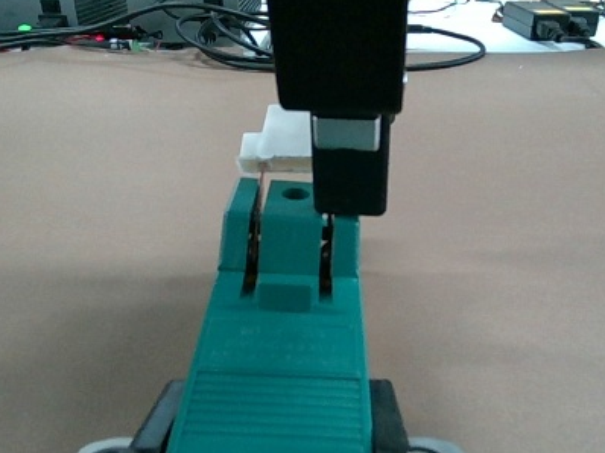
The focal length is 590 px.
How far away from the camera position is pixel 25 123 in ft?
1.344

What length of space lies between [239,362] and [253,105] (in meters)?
0.319

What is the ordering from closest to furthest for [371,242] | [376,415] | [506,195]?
1. [376,415]
2. [371,242]
3. [506,195]

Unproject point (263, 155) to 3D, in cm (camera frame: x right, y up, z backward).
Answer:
(-1.2, 2.3, -19.0)

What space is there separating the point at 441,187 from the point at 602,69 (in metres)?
0.312

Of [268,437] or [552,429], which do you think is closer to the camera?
[268,437]

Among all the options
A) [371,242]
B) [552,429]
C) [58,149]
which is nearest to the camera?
[552,429]

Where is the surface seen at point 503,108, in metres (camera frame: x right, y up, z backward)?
(0.145, 0.085, -0.417)

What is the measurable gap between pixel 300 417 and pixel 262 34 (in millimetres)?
544

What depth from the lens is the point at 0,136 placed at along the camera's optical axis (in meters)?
0.389

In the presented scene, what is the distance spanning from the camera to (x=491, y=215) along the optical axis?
0.276 meters

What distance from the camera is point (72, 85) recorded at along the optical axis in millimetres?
495

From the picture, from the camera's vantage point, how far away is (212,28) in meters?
0.590

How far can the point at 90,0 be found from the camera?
661 millimetres

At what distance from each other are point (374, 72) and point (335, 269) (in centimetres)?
6.6

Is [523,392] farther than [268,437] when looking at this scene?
Yes

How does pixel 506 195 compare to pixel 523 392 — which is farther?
pixel 506 195

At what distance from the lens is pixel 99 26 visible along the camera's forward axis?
1.991 ft

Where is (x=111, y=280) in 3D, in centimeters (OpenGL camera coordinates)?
(-7.5, -2.1, -23.6)

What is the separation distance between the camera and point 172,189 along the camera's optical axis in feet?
1.020

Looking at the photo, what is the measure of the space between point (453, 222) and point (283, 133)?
0.353 ft

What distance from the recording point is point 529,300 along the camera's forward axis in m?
0.216

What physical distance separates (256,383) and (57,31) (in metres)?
0.577
